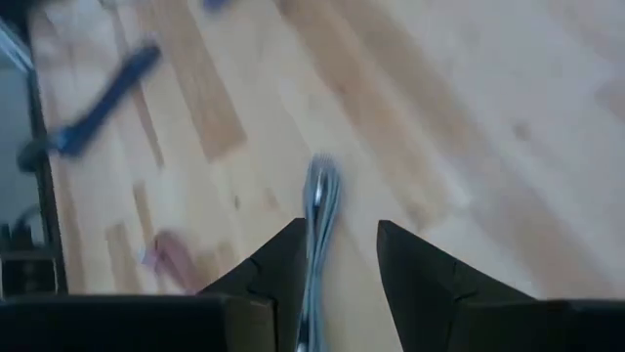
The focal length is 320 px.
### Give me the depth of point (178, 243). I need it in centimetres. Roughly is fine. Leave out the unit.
29

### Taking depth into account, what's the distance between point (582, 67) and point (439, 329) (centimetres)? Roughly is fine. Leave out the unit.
27

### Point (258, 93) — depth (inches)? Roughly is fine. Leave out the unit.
12

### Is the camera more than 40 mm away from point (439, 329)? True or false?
True

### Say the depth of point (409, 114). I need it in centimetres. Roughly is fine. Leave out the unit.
26

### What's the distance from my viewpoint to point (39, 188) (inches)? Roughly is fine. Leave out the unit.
14

